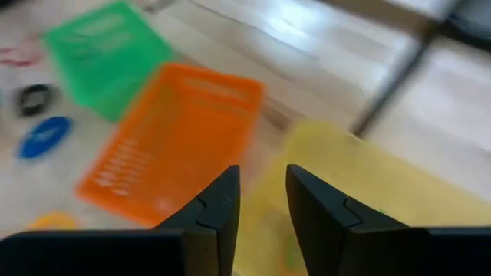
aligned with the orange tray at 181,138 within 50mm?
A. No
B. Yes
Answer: A
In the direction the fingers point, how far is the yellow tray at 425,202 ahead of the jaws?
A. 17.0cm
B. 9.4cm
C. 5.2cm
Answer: B
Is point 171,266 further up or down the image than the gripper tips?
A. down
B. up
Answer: A
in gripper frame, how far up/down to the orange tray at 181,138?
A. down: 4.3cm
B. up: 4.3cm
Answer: A
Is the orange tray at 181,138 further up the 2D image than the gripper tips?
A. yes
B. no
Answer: A
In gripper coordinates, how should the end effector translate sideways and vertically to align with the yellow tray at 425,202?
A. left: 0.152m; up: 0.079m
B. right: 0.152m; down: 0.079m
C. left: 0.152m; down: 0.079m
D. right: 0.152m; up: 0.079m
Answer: B
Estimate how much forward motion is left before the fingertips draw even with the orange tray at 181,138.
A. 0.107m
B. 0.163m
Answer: B
